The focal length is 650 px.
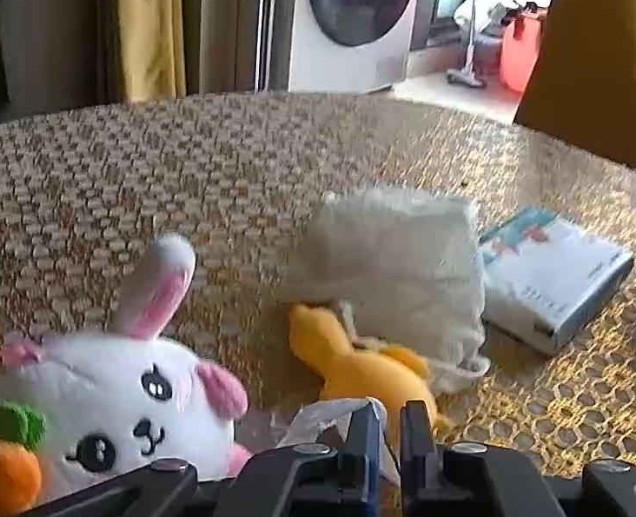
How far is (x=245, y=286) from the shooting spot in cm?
37.6

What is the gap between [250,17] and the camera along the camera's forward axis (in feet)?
5.136

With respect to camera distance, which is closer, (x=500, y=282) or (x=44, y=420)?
(x=44, y=420)

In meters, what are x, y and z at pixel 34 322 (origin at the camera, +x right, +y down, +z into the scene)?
(-0.157, 0.035, 0.334)

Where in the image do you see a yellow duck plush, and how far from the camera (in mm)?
[368,369], 273 mm

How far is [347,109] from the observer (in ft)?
2.043

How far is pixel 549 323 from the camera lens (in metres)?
0.329

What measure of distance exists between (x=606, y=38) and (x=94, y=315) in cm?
73.3

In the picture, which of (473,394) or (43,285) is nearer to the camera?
(473,394)

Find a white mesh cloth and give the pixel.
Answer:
[403, 274]

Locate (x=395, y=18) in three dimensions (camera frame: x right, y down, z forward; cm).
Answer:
(24.8, -80.3, 206.7)

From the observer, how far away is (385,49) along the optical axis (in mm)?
2108

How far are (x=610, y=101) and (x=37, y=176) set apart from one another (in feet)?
2.282

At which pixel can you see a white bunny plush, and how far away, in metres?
[116, 413], 0.186 metres

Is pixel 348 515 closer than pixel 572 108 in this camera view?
Yes

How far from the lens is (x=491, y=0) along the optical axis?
240.1 centimetres

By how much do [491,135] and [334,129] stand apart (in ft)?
0.500

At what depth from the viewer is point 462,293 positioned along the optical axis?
32.3 centimetres

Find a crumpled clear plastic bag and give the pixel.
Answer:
(321, 421)

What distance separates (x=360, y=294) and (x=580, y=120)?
629 mm

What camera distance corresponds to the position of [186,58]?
5.365 ft
